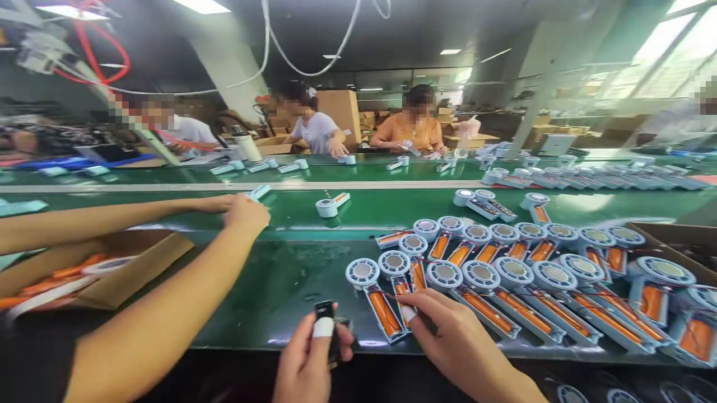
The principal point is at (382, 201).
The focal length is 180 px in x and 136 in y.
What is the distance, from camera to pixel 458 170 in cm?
118.4

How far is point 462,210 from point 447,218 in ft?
0.812

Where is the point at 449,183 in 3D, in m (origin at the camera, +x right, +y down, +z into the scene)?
(0.306, -0.110, 0.804)

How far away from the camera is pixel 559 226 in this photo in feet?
1.325

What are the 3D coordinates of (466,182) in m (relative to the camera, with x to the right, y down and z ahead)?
(0.375, -0.109, 0.794)

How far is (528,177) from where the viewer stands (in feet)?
2.361

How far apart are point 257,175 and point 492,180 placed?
48.00 inches

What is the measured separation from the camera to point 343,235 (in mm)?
481

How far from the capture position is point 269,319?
0.963 feet

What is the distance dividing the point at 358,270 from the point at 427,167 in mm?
1632

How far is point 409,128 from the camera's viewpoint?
124.2 centimetres

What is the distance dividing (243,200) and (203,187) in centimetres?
62.3

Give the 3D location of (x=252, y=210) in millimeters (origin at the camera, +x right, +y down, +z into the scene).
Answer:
(-306, 30, 417)

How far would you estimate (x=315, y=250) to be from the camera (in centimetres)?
42.6

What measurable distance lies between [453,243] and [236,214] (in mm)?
487

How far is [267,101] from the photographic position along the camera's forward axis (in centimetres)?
495.1

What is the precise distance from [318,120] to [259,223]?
123.2cm

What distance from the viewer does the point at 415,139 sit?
125.8cm
